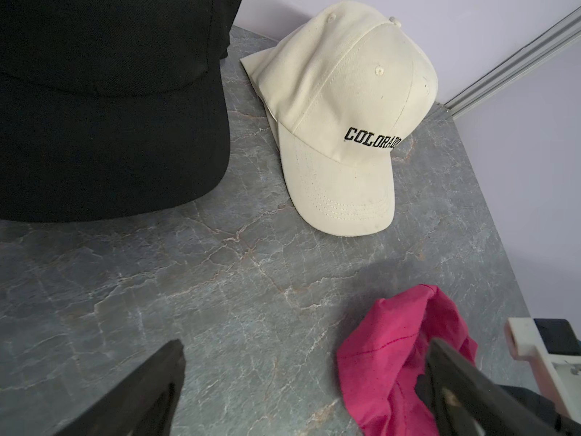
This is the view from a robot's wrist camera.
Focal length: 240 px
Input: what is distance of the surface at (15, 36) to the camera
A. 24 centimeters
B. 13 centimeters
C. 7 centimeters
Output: B.
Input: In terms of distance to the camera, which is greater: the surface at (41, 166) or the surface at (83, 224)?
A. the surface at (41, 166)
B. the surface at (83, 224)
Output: B.
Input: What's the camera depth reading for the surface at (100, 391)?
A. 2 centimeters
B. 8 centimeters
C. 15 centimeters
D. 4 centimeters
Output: C.
